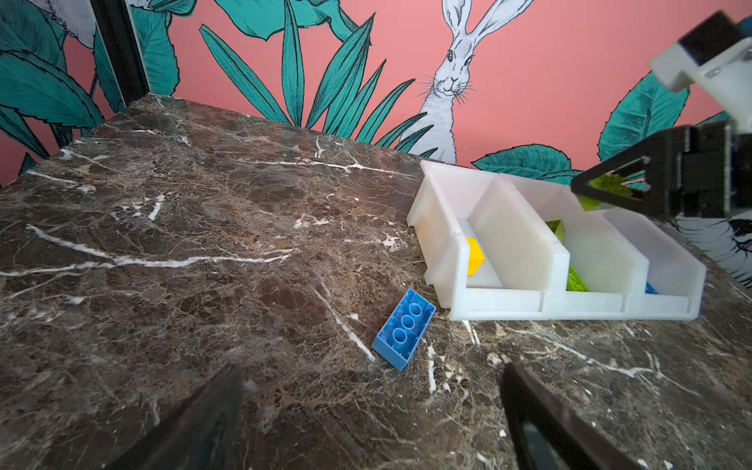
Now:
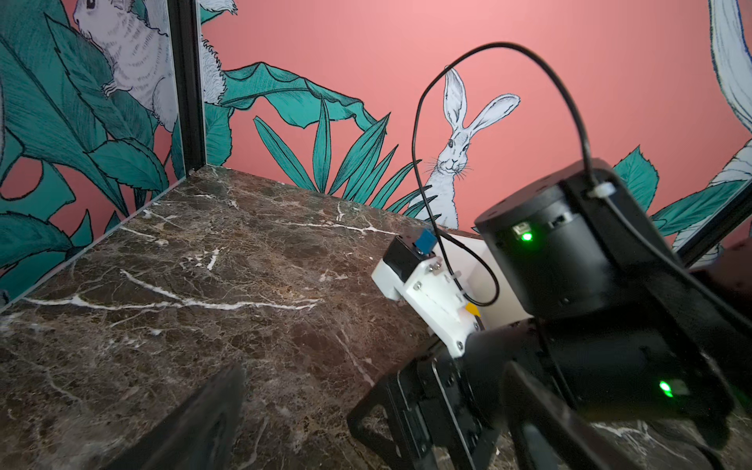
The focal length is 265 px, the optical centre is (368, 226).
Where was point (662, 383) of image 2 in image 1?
out of view
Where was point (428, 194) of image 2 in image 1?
[422, 124]
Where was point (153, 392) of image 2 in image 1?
[71, 377]
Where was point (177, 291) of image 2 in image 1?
[107, 247]
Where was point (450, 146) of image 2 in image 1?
[449, 59]
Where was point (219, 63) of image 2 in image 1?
out of view
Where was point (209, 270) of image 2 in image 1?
[151, 221]
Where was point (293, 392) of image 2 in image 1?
[262, 360]
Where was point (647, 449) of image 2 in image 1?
[660, 388]
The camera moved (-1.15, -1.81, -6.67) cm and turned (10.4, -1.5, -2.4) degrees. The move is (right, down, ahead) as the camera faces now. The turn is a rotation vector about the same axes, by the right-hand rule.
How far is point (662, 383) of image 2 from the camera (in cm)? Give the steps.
Same point in image 1: out of view, so can't triangulate
Depth ≈ 11.7 cm
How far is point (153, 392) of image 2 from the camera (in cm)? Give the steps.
Same point in image 1: (71, 377)
Lens distortion: small, but non-square pixels can throw off triangulation
Depth ≈ 22.7 cm
